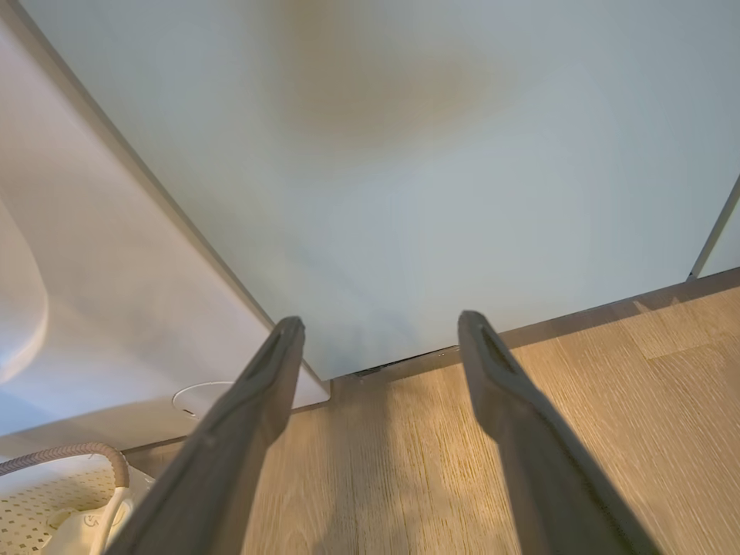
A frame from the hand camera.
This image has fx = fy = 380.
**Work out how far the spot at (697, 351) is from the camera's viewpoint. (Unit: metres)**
around 0.412 m

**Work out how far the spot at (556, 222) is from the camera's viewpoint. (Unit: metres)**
around 0.294 m

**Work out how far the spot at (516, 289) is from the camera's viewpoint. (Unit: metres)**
around 0.354 m

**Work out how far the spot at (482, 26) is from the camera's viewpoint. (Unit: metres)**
around 0.186 m

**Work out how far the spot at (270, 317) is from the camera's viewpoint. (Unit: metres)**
around 0.334 m

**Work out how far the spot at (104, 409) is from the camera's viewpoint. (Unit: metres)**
around 0.416 m

